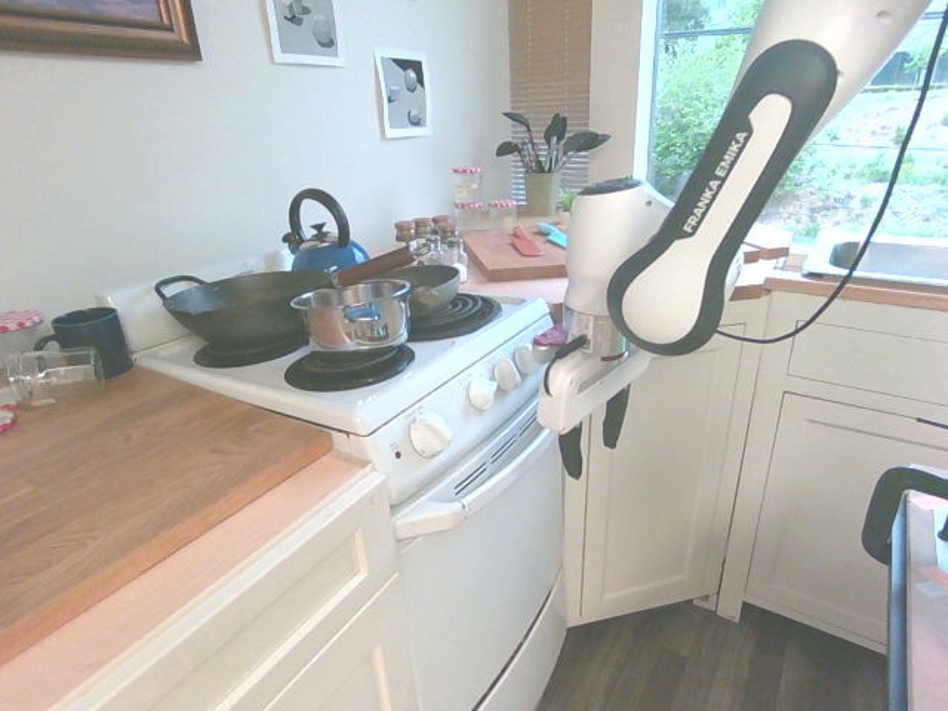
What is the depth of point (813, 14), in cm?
41.4
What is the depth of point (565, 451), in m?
0.71
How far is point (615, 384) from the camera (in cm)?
70.4
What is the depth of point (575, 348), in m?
0.63
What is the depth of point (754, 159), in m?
0.44
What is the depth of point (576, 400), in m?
0.64
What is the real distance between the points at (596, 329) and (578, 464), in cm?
18.0
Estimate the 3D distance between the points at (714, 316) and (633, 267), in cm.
7.9
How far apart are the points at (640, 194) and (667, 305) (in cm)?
14.3
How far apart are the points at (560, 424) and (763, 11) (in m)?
0.41
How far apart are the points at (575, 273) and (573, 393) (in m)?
0.13
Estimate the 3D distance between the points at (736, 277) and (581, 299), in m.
0.15
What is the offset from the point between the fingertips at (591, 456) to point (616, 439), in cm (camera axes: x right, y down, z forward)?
3.6, -2.1, 1.5
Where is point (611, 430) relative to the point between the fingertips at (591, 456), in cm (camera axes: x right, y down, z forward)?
2.8, -3.3, 1.4
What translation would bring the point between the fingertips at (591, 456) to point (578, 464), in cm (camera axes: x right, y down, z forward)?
-2.6, 0.0, -4.9
